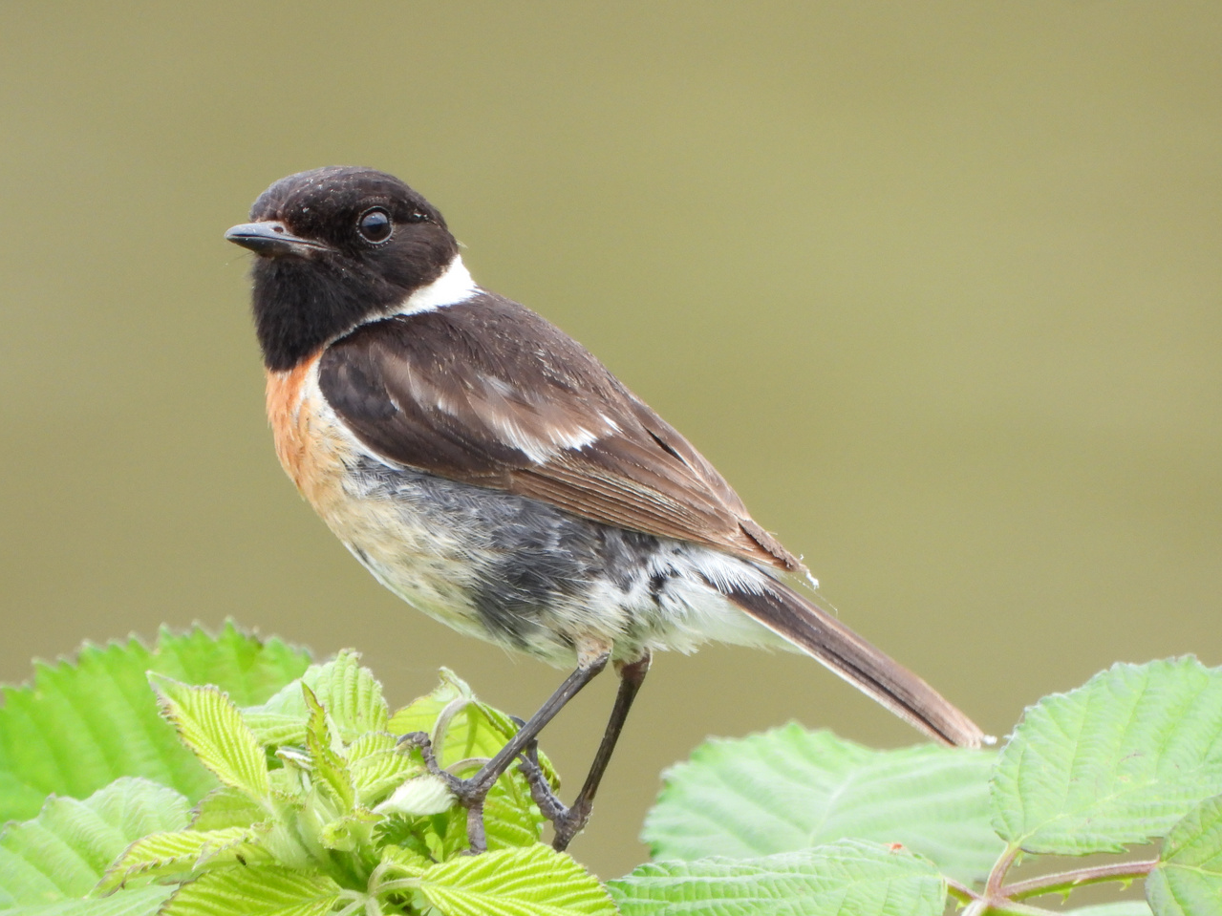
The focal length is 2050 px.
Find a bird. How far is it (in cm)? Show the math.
Location: (511, 475)
Edge pixels: (236, 227), (978, 744)
Span in pixels = √((978 − 236)² + (744 − 227)²) = 904 px
Actual span ≈ 12.8 cm
Distance from the camera = focal length × actual span / span in pixels = 2050 × 12.8 / 904 = 29.0 cm
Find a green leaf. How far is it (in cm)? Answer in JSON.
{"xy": [86, 731], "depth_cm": 24.1}
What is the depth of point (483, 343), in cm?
29.6
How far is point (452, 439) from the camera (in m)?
0.289
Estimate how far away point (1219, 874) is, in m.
0.197
